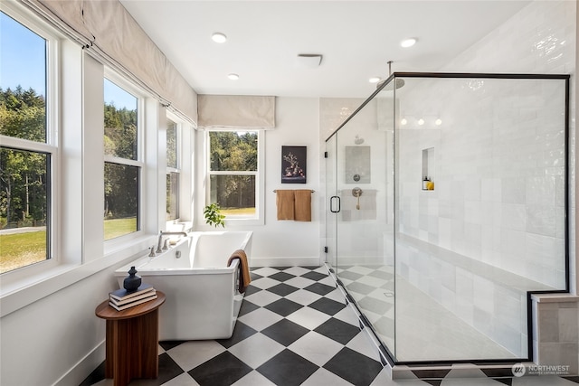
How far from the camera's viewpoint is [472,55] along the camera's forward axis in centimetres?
226

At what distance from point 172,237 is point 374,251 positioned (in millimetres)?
2142

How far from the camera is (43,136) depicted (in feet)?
4.60

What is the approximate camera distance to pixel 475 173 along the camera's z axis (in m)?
2.11

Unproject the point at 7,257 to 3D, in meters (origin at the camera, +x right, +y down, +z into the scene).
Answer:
(-1.38, 0.32, 1.20)

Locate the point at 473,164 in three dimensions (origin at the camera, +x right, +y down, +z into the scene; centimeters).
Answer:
(160, -24, 213)

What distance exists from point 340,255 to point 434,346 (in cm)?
140

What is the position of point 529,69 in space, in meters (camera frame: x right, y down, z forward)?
(1.72, -0.89, 1.75)

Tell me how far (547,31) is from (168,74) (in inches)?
121

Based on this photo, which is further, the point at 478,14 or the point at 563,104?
the point at 478,14

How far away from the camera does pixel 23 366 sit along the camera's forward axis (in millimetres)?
1139

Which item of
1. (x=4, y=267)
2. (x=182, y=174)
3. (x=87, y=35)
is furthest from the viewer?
(x=182, y=174)

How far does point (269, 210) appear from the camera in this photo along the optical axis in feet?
11.9

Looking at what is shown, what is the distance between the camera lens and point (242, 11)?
1.81 meters

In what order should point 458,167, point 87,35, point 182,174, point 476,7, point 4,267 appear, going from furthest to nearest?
point 182,174 > point 458,167 > point 476,7 > point 87,35 > point 4,267

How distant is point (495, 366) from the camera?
1.52 metres

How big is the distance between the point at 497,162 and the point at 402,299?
131cm

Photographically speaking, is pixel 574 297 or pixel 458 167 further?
pixel 458 167

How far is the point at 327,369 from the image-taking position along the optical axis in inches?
61.7

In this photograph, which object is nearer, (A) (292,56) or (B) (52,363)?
(B) (52,363)

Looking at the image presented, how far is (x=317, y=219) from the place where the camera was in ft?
12.0

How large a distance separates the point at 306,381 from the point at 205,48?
2.77 meters

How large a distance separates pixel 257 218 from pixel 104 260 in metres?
2.16
